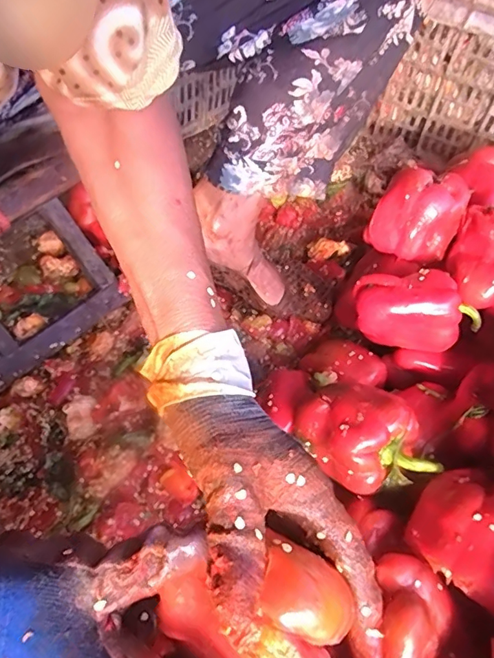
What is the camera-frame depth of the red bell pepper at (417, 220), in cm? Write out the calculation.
Edges: (450, 172), (407, 260)
Real size across the view ~ 11.0 cm
Apparent size = sqrt((450 - 407)**2 + (260 - 172)**2) = 98 px
Focal length ~ 490 px
Distance = focal length * real size / apparent size = 490 * 11.0 / 98 = 55.0 cm
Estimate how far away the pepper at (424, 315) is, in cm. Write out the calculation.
Edges: (355, 312), (478, 312)
Real size across the view ~ 12.8 cm
Apparent size = 478 - 355 = 123 px
Distance = focal length * real size / apparent size = 490 * 12.8 / 123 = 51.0 cm
